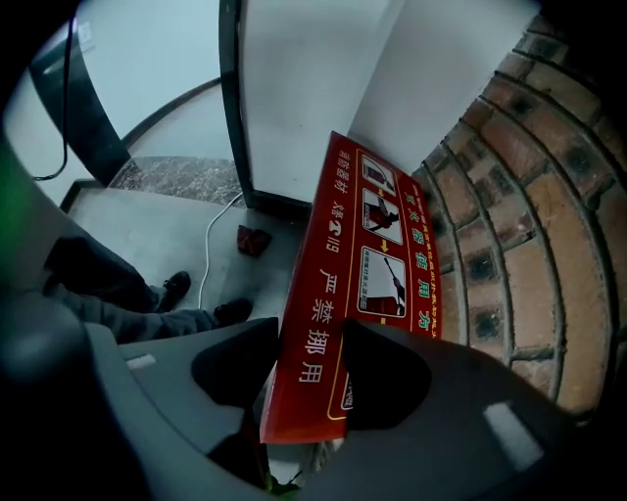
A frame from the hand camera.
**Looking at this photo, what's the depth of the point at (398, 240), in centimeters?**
About 14.1 cm

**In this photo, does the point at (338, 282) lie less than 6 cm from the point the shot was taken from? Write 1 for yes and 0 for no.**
0

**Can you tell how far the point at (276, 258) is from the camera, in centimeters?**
About 74.8 cm

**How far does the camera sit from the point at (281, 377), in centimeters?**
About 7.6 cm

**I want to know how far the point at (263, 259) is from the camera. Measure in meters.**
About 0.732 m

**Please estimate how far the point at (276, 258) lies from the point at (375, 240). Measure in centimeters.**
About 66.5 cm

